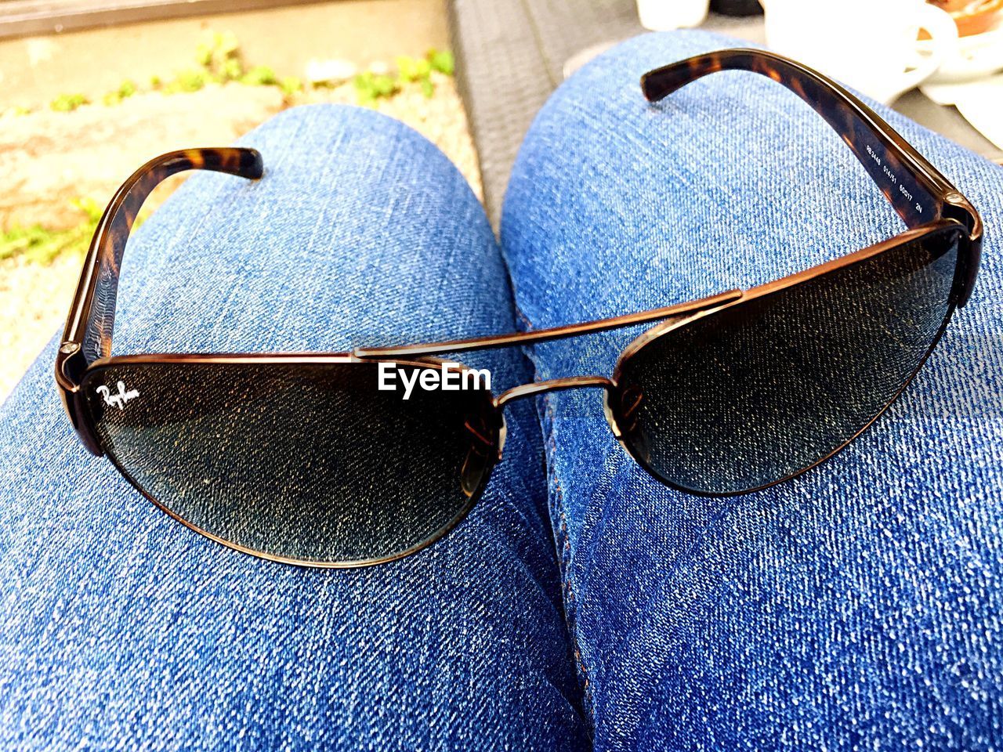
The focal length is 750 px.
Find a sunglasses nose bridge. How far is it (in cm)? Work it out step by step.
Location: (552, 387)
Edge pixels: (494, 398), (612, 379)
Apparent size = √((612 − 494)² + (398 − 379)²) = 120 px
Physical size ≈ 1.8 cm
Depth = focal length × physical size / apparent size = 750 × 1.8 / 120 = 11.2 cm
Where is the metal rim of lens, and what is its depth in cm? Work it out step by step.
Location: (297, 359)
Edge pixels: (81, 389), (483, 489)
Apparent size = √((483 − 81)² + (489 − 389)²) = 414 px
Physical size ≈ 6.0 cm
Depth = focal length × physical size / apparent size = 750 × 6.0 / 414 = 10.9 cm
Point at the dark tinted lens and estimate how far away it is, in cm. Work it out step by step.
Location: (297, 451)
Edge pixels: (99, 427), (487, 475)
Apparent size = √((487 − 99)² + (475 − 427)²) = 391 px
Physical size ≈ 6.0 cm
Depth = focal length × physical size / apparent size = 750 × 6.0 / 391 = 11.5 cm
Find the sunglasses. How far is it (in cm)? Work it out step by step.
Location: (448, 421)
Edge pixels: (90, 450), (968, 294)
Apparent size = √((968 − 90)² + (450 − 294)²) = 892 px
Physical size ≈ 13.5 cm
Depth = focal length × physical size / apparent size = 750 × 13.5 / 892 = 11.4 cm
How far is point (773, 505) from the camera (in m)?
0.109
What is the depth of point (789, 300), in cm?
10.6
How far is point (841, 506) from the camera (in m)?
0.102
